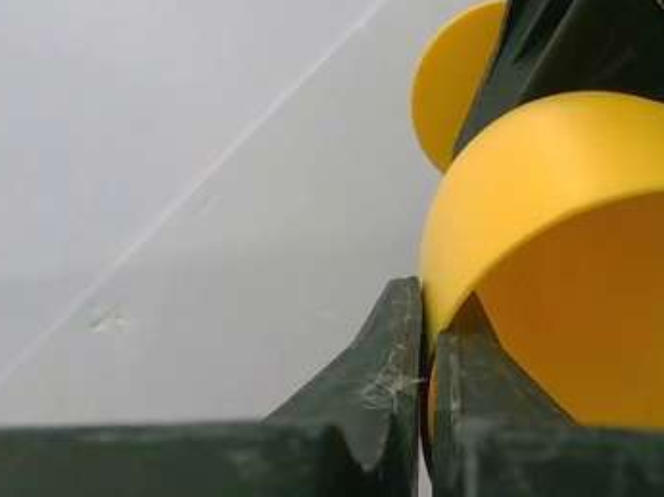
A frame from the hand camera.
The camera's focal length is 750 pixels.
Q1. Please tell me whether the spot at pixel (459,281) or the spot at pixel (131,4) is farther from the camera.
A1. The spot at pixel (131,4).

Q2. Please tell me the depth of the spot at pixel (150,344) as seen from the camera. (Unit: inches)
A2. 25.4 inches.

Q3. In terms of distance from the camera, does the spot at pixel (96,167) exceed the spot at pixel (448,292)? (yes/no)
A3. Yes.

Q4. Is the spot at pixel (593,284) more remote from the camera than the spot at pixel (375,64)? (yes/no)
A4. No.

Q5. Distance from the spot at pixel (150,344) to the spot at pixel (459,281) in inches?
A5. 22.0 inches.

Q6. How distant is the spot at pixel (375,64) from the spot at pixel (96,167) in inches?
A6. 9.6 inches.

